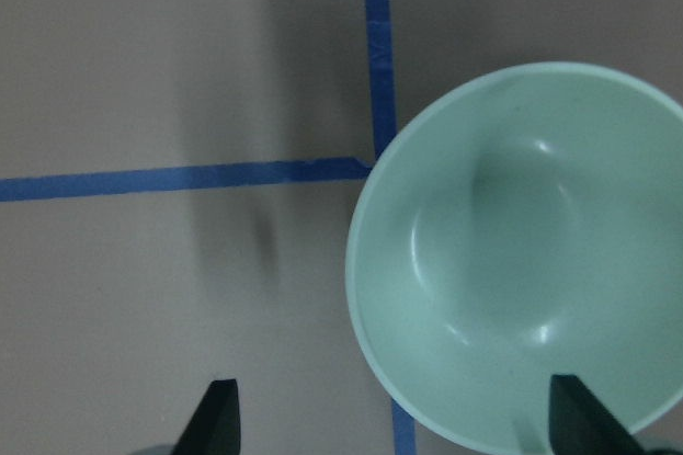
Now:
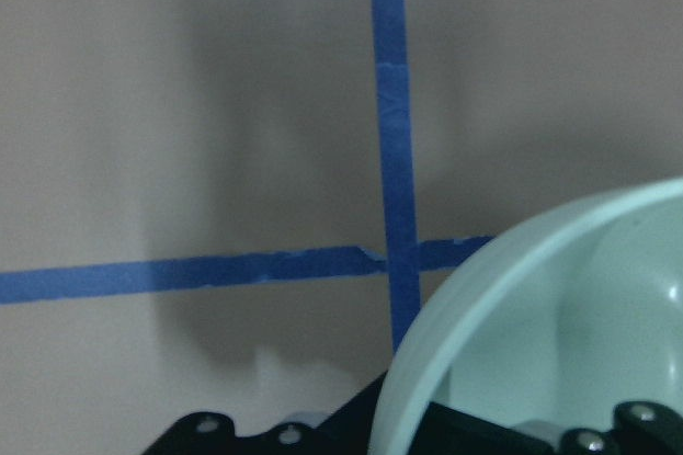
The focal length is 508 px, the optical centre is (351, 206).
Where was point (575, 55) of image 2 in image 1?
[517, 12]
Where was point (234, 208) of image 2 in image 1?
[265, 129]
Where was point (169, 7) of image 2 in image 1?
out of view
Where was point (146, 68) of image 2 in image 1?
[202, 28]
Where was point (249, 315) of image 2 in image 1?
[276, 207]
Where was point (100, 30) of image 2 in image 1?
[170, 1]
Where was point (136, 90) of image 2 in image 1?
[196, 44]
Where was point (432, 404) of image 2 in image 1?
on the gripper
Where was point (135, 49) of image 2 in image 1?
[195, 15]
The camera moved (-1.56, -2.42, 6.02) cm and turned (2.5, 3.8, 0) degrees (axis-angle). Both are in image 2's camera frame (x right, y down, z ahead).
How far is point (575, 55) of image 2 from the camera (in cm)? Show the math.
Match in image 1: (517, 12)
Lens distortion: small
Without the rotation = (517, 12) rotated by (-2.5, -3.8, 0) degrees = (478, 40)
Shift in x = 478 - 575 = -97 px
Pixels from centre = 478 - 351 = 127 px
Depth = (focal length × move right - pixels from centre × move ahead) / shift = (508 × (-1.56) - 127 × 6.02) / (-97) = (-792.48 - 764.54) / (-97) = -1557.02 / (-97) = 16.1 cm
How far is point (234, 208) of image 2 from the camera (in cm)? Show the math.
Match in image 1: (265, 129)
Lens distortion: small
Without the rotation = (265, 129) rotated by (-2.5, -3.8, 0) degrees = (230, 151)
Shift in y = 151 - 208 = -57 px
Pixels from centre = 151 - 206 = -55 px
Depth = (focal length × move down - pixels from centre × move ahead) / shift = (508 × (-2.42) - (-55) × 6.02) / (-57) = (-1229.36 - (-331.1)) / (-57) = -898.26 / (-57) = 15.8 cm
